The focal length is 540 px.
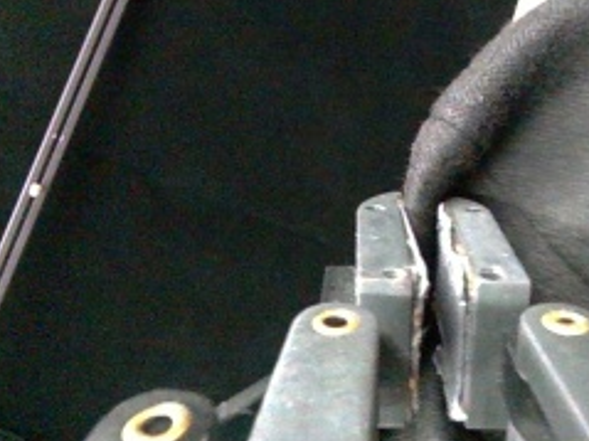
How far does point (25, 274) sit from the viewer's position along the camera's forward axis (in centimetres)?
117.1

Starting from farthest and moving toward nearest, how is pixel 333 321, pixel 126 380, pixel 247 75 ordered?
pixel 126 380 → pixel 247 75 → pixel 333 321

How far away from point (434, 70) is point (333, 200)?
39.6 centimetres

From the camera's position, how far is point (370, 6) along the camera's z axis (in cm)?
116.2

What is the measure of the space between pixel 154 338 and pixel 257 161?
0.476 meters

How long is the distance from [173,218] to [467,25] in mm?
813

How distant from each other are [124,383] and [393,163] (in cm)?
81.5

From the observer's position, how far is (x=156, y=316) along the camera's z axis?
1.282 m

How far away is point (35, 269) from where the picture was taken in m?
1.172

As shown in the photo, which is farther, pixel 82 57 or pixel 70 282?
pixel 70 282

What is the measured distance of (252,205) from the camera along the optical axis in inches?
48.93

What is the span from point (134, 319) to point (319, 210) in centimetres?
48.1

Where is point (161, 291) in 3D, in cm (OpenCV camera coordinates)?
(-29.1, 15.9, 126.2)

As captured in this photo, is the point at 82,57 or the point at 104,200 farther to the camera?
the point at 104,200

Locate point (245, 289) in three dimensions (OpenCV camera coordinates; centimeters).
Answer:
(-11.0, 16.3, 131.0)

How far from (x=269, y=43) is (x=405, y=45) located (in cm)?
31.6

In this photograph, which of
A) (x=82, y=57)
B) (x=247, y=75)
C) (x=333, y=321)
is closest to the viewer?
(x=333, y=321)

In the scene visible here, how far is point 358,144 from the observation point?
125.6 cm

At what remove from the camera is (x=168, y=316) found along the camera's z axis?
1.288 meters

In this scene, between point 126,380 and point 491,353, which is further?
point 126,380

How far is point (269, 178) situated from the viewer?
1.233 m

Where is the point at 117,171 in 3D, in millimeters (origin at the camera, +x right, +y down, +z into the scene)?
(-353, -102, 1147)

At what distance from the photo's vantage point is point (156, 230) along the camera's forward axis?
1211 mm
